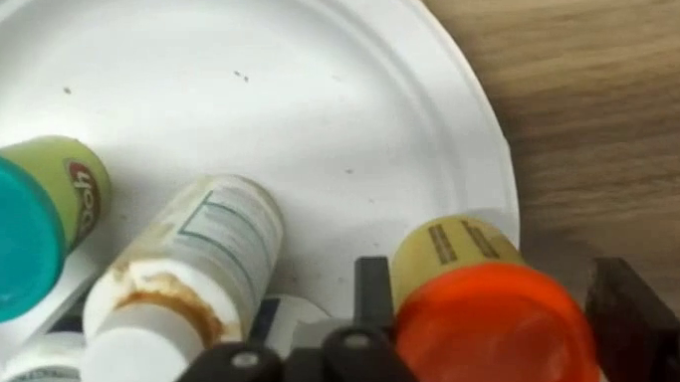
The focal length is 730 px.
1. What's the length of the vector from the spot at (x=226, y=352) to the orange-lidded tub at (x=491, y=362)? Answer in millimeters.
66
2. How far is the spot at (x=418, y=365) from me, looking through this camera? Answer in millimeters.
158
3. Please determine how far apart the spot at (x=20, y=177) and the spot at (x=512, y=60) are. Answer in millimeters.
152
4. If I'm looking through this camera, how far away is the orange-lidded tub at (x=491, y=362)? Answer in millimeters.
157
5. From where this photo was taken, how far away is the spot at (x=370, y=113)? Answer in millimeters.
241
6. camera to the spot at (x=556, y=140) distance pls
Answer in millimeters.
242
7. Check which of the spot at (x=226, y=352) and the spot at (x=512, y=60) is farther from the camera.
spot at (x=512, y=60)
